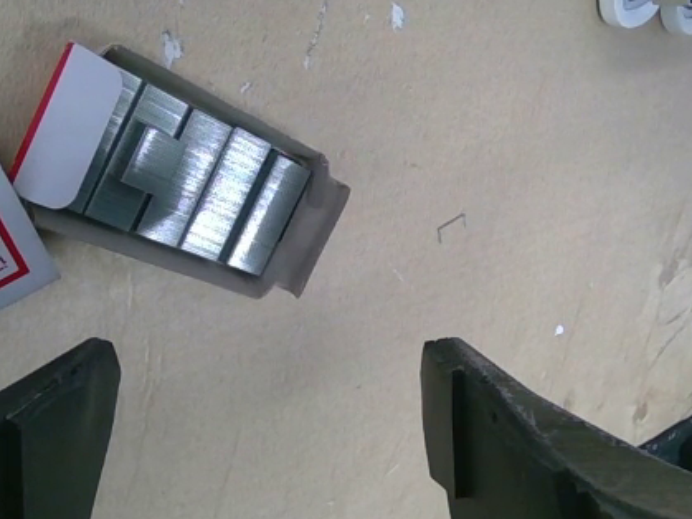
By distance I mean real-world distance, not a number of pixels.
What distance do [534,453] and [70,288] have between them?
0.127 meters

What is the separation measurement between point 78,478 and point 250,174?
3.59 inches

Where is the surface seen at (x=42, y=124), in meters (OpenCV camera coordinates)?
(-0.064, -0.028, 0.146)

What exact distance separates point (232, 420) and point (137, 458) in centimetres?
3.1

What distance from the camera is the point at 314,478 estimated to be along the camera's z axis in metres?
0.252

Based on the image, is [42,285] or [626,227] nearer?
[42,285]

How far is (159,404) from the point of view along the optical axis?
0.202 m

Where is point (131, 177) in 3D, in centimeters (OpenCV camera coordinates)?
(-5.1, -1.9, 16.4)

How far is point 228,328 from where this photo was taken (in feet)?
0.683

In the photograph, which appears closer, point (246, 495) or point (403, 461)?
point (246, 495)

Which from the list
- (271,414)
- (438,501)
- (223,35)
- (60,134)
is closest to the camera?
(60,134)

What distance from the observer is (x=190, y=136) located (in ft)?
0.564

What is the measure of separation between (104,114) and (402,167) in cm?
10.5

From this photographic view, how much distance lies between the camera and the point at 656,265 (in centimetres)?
34.4

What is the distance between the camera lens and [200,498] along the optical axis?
223 mm

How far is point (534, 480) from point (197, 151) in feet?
0.389

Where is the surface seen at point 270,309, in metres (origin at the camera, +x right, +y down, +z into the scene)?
(-0.023, 0.015, 0.215)

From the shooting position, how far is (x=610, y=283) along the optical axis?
0.324 meters

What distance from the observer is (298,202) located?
199 mm

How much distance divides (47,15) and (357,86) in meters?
0.089

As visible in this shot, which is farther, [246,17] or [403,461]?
[403,461]

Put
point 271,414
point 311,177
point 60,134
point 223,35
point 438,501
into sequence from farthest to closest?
point 438,501 > point 271,414 > point 311,177 > point 223,35 > point 60,134

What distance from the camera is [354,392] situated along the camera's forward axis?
249 millimetres
